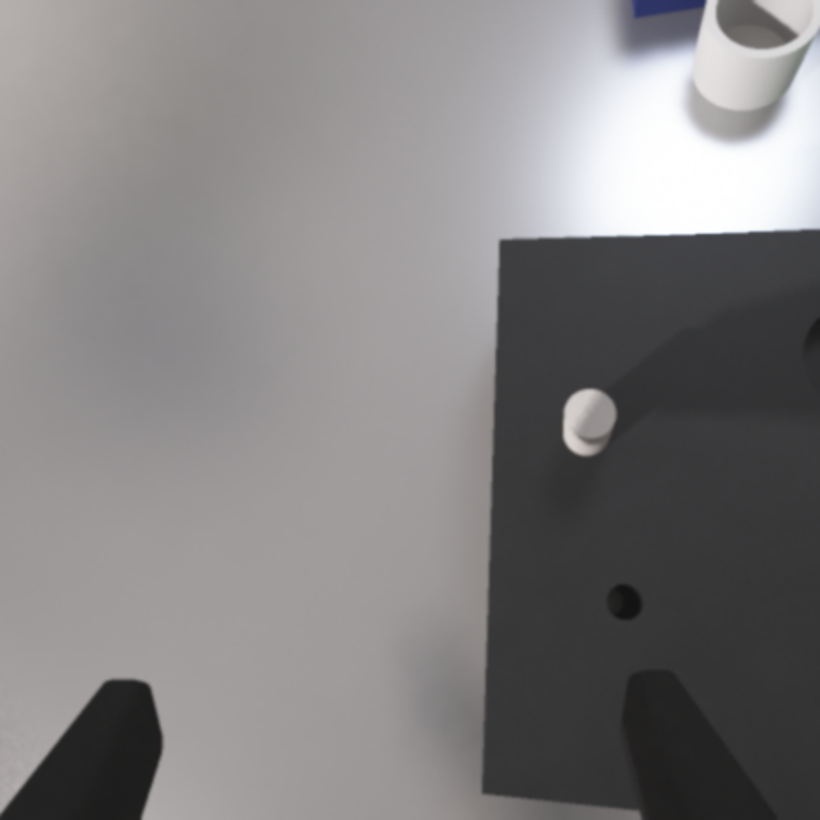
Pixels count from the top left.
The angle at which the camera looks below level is 72 degrees.
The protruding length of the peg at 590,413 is 19 mm.
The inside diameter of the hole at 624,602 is 8 mm.
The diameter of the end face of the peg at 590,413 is 10 mm.
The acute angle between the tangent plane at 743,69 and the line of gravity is 1 degree.
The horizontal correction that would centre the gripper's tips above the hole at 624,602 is 40 mm.
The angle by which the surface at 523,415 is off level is 0 degrees.
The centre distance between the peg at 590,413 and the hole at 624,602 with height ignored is 38 mm.
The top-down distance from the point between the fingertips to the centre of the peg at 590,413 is 60 mm.
